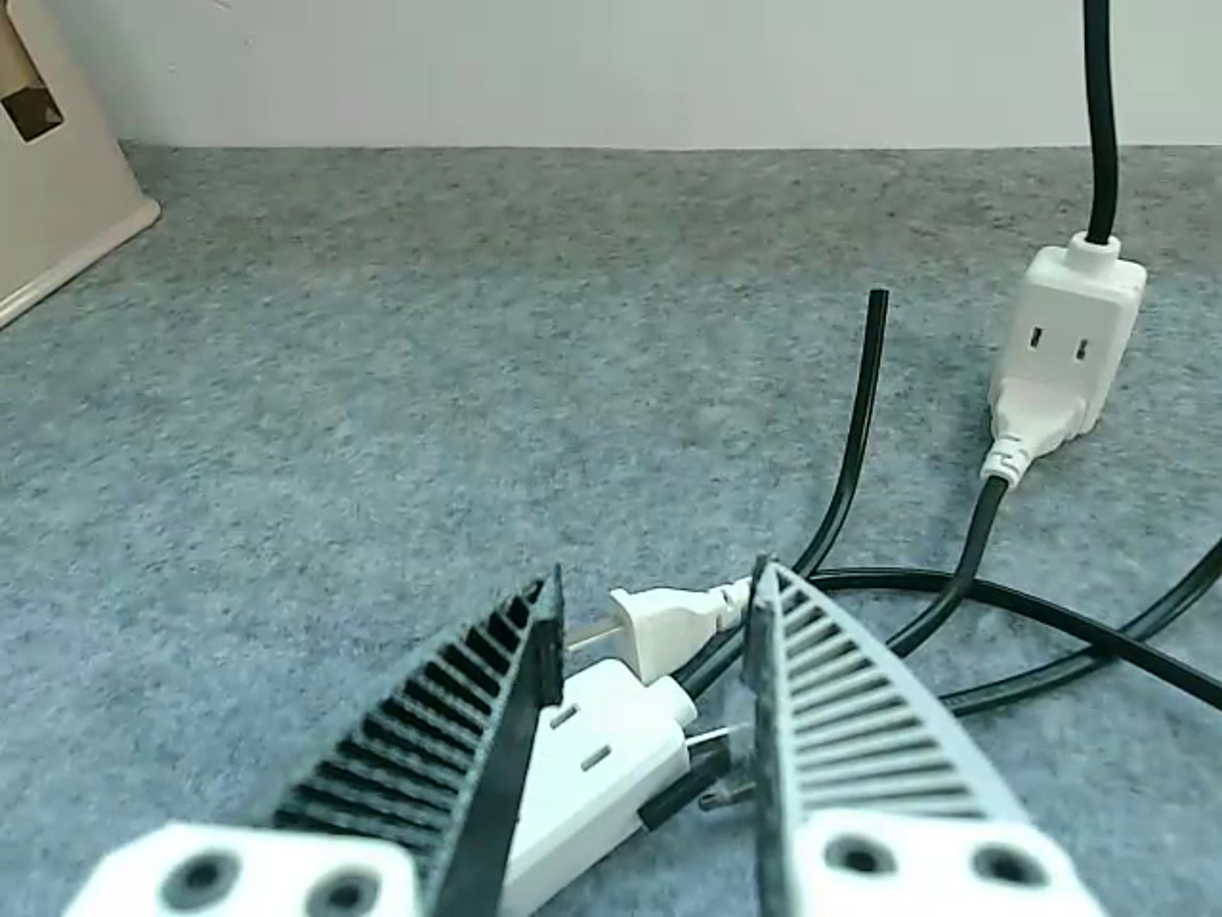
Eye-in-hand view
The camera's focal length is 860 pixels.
1. The white plug near 1079,300: how long?
2.4 in
2. Between the beige box near 73,201 and the white plug near 1079,300, what's the distance?
15.9 in
3. Find the distance between the beige box and the camera.
15.2 in
